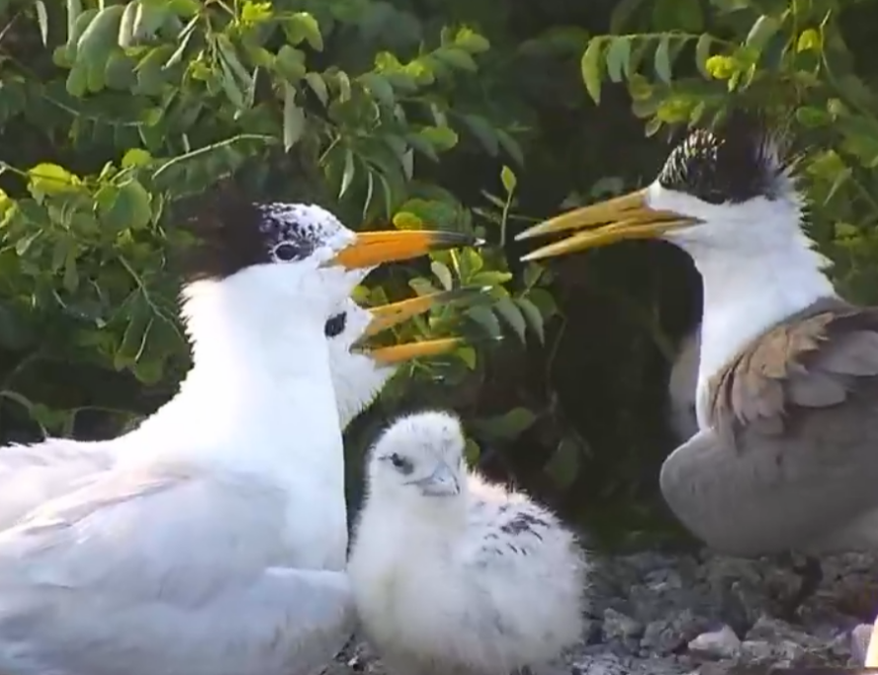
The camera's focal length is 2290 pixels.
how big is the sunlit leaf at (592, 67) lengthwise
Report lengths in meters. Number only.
0.024
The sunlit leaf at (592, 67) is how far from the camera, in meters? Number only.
0.896
